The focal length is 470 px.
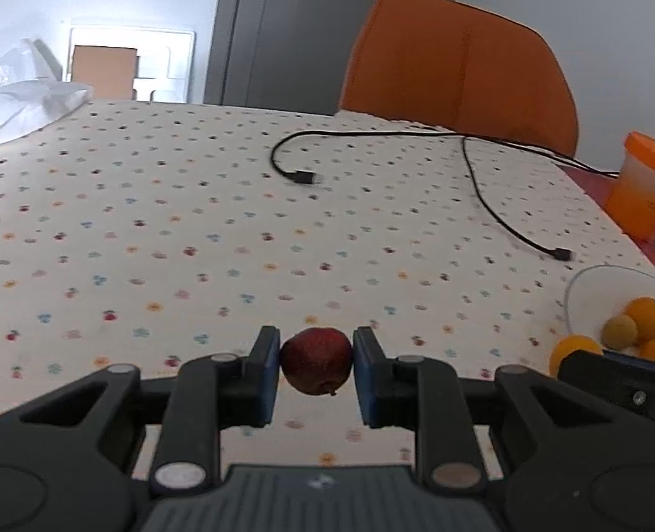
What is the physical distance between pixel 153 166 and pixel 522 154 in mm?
473

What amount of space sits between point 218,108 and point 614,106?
0.984 meters

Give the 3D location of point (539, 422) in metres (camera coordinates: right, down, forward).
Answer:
(0.037, 0.028, 0.073)

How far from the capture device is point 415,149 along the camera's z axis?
1.678 feet

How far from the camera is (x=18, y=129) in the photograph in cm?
33.8

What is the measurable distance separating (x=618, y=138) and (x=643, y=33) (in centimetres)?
27.5

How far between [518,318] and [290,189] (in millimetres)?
205

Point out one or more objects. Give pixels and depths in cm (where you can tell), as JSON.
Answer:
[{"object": "black cable", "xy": [564, 255]}, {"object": "bench", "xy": [135, 247], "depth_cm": 28.1}, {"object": "small dark-red round fruit", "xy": [316, 359], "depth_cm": 14.1}]

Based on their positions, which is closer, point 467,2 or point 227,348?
point 227,348

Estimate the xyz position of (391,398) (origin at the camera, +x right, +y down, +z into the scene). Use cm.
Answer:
(1.5, 3.1, 10.5)

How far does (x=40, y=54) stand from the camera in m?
1.231

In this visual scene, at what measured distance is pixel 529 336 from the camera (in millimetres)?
301

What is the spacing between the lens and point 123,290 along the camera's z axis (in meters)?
0.252

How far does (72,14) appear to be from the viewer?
1295mm

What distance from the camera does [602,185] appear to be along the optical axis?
58.9 centimetres

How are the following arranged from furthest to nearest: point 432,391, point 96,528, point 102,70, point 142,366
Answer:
point 102,70, point 142,366, point 432,391, point 96,528

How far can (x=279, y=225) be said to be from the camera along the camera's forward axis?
33.7cm
